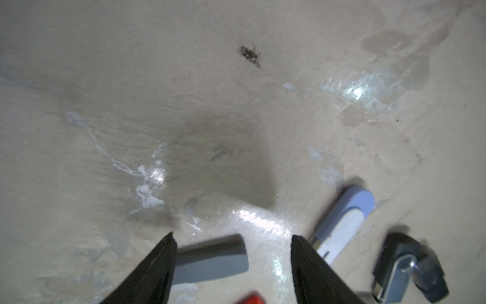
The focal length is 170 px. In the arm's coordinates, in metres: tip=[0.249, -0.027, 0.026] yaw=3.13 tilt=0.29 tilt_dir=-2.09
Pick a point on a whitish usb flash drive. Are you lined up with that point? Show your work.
Whitish usb flash drive: pixel (343, 222)
Going straight down, the gripper lands at: (235, 227)
Offset right in the picture ≈ 0.068 m
Offset up in the picture ≈ 0.004 m
Picture right, in the arm's axes = (cos(yaw), sin(yaw)) = (cos(3.13), sin(3.13)) = (-1.000, 0.012)
Picture up, in the arm's axes = (-sin(yaw), cos(yaw)) = (-0.012, -1.000)
Move = offset right × picture right + offset up × picture up = 0.068 × (-1.000, 0.012) + 0.004 × (-0.012, -1.000) = (-0.068, -0.003) m
New position = tip + move = (0.249, -0.027) + (-0.068, -0.003) = (0.181, -0.030) m
Distance to move = √((-0.068)² + (-0.003)²) = 0.068 m
Lined up (within 0.02 m)? 0.068 ≥ 0.02, so no
